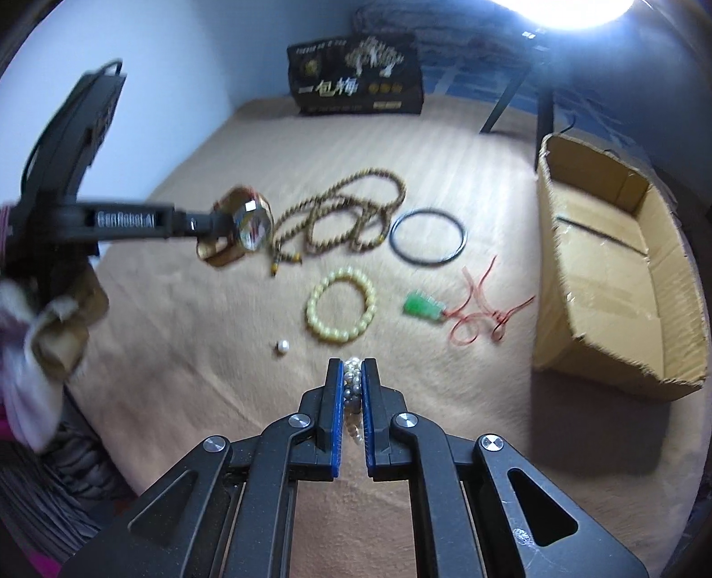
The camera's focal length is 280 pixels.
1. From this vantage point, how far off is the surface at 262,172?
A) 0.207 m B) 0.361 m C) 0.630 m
B
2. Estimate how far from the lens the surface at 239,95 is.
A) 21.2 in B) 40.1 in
A
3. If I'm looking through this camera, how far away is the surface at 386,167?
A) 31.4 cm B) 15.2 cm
A
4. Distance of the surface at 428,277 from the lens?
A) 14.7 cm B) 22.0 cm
B
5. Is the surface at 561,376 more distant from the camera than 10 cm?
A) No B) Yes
B
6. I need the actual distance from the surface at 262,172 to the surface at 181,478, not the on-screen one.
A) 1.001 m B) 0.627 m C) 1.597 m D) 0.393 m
D
